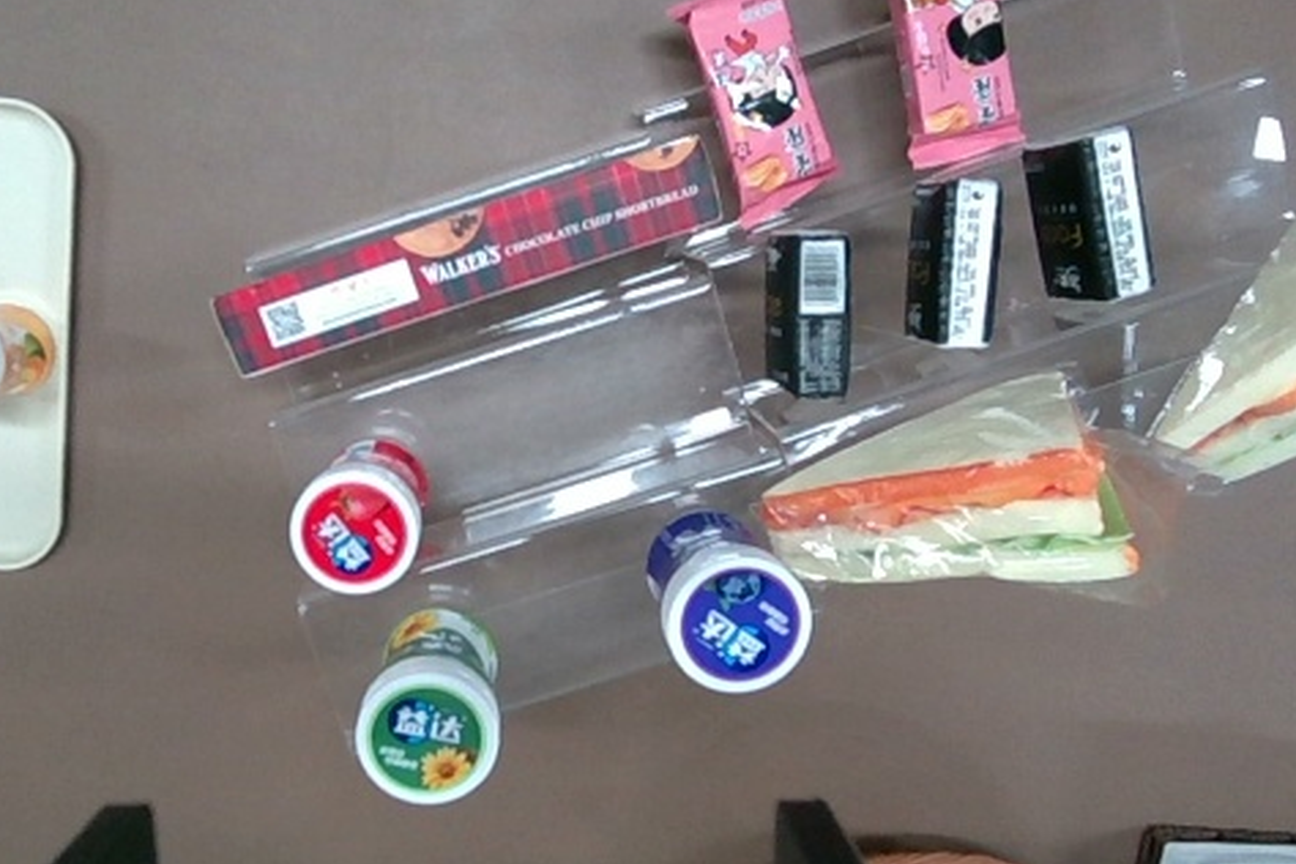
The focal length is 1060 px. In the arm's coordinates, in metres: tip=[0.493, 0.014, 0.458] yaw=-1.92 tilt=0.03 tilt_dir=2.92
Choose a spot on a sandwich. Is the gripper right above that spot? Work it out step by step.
Sandwich: pixel (982, 488)
Where the gripper would land: (526, 416)
Error right in the picture ~ 0.176 m
Error up in the picture ~ -0.004 m
Picture right, in the arm's axes = (cos(yaw), sin(yaw)) = (cos(-1.92), sin(-1.92)) = (-0.342, -0.940)
Picture up, in the arm's axes = (-sin(yaw), cos(yaw)) = (0.940, -0.342)
Move = error right * picture right + error up * picture up = 0.176 * (-0.342, -0.940) + (-0.004) * (0.940, -0.342) = (-0.064, -0.164) m
Target = tip + move = (0.493, 0.014) + (-0.064, -0.164) = (0.429, -0.150) m
Distance to move = sqrt((-0.064)**2 + (-0.164)**2) = 0.176 m
Lined up (within 0.02 m)? 0.176 >= 0.02, so no
